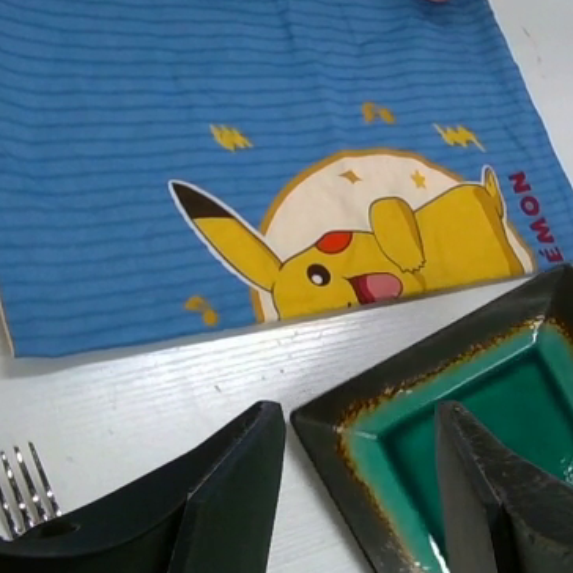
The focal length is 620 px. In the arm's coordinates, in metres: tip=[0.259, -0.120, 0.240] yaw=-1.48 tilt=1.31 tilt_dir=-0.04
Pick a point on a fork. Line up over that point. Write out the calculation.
Fork: at (40, 507)
Spot straight below the gripper: (184, 517)
Offset right in the picture ≈ -0.071 m
Offset up in the picture ≈ 0.000 m
Picture right, in the arm's axes = (cos(yaw), sin(yaw)) = (cos(-1.48), sin(-1.48)) = (0.091, -0.996)
Picture up, in the arm's axes = (-sin(yaw), cos(yaw)) = (0.996, 0.091)
Move = offset right * picture right + offset up * picture up = -0.071 * (0.091, -0.996) + 0.000 * (0.996, 0.091) = (-0.006, 0.071) m
Goal = tip + move = (0.259, -0.120) + (-0.006, 0.071) = (0.253, -0.049) m
Distance to move = sqrt((-0.006)^2 + 0.071^2) = 0.071 m
Lined up to begin with (within 0.02 m)? 0.071 >= 0.02, so no
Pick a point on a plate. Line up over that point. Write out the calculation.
Plate: at (534, 362)
Spot straight below the gripper: (184, 517)
Offset right in the picture ≈ 0.200 m
Offset up in the picture ≈ 0.099 m
Picture right, in the arm's axes = (cos(yaw), sin(yaw)) = (cos(-1.48), sin(-1.48)) = (0.091, -0.996)
Picture up, in the arm's axes = (-sin(yaw), cos(yaw)) = (0.996, 0.091)
Move = offset right * picture right + offset up * picture up = 0.200 * (0.091, -0.996) + 0.099 * (0.996, 0.091) = (0.117, -0.190) m
Goal = tip + move = (0.259, -0.120) + (0.117, -0.190) = (0.376, -0.310) m
Distance to move = sqrt(0.117^2 + (-0.190)^2) = 0.223 m
Lined up to begin with (within 0.02 m)? 0.223 >= 0.02, so no
